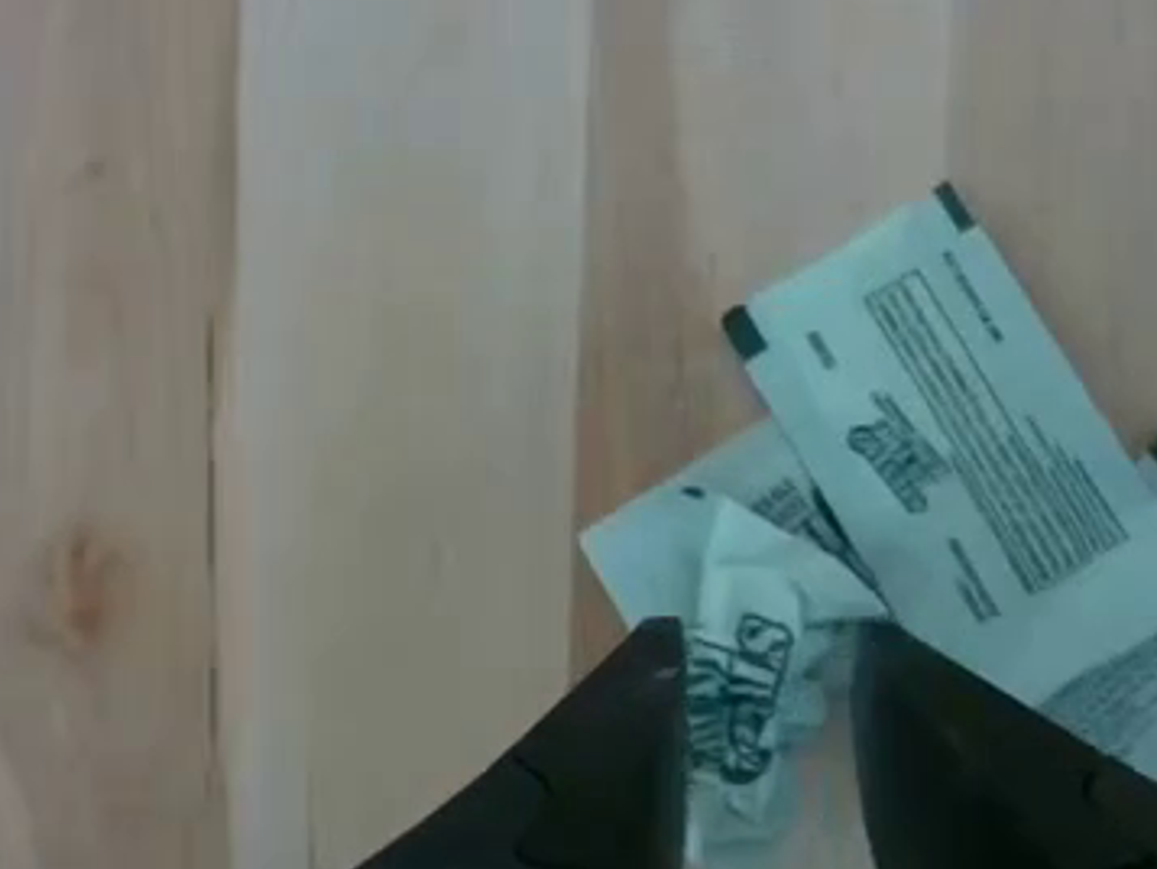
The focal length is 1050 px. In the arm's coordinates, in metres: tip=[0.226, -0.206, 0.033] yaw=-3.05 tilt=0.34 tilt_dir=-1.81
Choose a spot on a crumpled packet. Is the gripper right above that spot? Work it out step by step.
Crumpled packet: at (747, 669)
Spot straight below the gripper: (749, 640)
Error right in the picture ≈ 0.000 m
Error up in the picture ≈ -0.004 m
Picture right, in the arm's axes = (cos(yaw), sin(yaw)) = (cos(-3.05), sin(-3.05)) = (-0.996, -0.091)
Picture up, in the arm's axes = (-sin(yaw), cos(yaw)) = (0.091, -0.996)
Move = error right × picture right + error up × picture up = 0.000 × (-0.996, -0.091) + (-0.004) × (0.091, -0.996) = (0.000, 0.004) m
New position = tip + move = (0.226, -0.206) + (0.000, 0.004) = (0.226, -0.202) m
Length of the move = √(0.000² + 0.004²) = 0.004 m
Lined up (within 0.02 m)? 0.004 < 0.02, so yes
